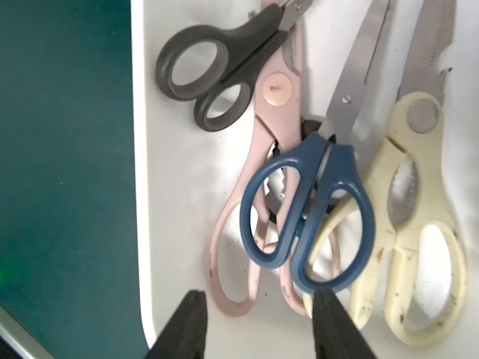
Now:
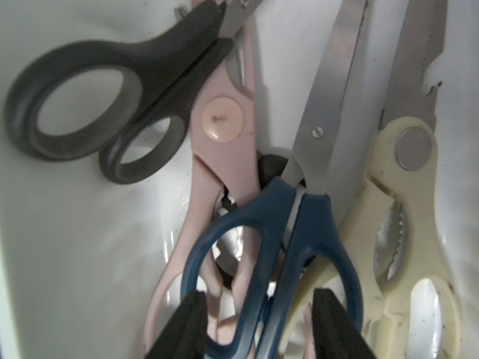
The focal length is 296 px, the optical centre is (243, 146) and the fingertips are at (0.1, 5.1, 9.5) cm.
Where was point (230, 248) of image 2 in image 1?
[277, 188]
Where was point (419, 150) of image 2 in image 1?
[428, 118]
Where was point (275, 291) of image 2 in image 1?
[307, 217]
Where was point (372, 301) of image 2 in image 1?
[385, 233]
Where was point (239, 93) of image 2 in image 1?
[290, 71]
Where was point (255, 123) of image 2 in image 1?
[300, 94]
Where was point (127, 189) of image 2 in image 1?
[207, 137]
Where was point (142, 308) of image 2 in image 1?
[209, 229]
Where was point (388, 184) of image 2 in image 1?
[401, 142]
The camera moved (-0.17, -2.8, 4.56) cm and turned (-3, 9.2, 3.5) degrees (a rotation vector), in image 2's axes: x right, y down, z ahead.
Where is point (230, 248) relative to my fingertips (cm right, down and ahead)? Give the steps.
Match in image 1: (277, 188)
Lens distortion: small
Corrected for the turn = (277, 188) rotated by (3, -9.2, -3.5) degrees = (231, 171)
Disparity in y = 171 − 248 = -77 px
Pixels from centre = 171 − 146 = 25 px
Depth = (focal length × move down − pixels from centre × move ahead) / disparity = (296 × (-2.8) − 25 × 4.56) / (-77) = (-828.8 − 114) / (-77) = -942.8 / (-77) = 12.2 cm
Right of the camera ≈ -0.5 cm
Down from the camera ≈ 3.9 cm
From the fingertips = (right, down, depth) − fingertips = (-0.5, 3.9, 12.2) − (0.1, 5.1, 9.5) = (-0.6, -1.2, 2.7) cm
Between the fingers? no
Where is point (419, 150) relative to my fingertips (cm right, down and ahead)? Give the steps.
Match in image 1: (428, 118)
Lens distortion: small
Corrected for the turn = (428, 118) rotated by (3, -9.2, -3.5) degrees = (366, 96)
Disparity in y = 96 − 150 = -54 px
Pixels from centre = 96 − 146 = -50 px
Depth = (focal length × move down − pixels from centre × move ahead) / disparity = (296 × (-2.8) − (-50) × 4.56) / (-54) = (-828.8 − (-228)) / (-54) = -600.8 / (-54) = 11.1 cm
Right of the camera = (x − centre x) × depth / focal length = (419 − 243) × 11.1 / 296 = 6.6 cm
Down from the camera = (y − centre y) × depth / focal length = (150 − 146) × 11.1 / 296 = 0.1 cm
From the fingertips = (right, down, depth) − fingertips = (6.6, 0.1, 11.1) − (0.1, 5.1, 9.5) = (6.5, -5.0, 1.6) cm
Between the fingers? no
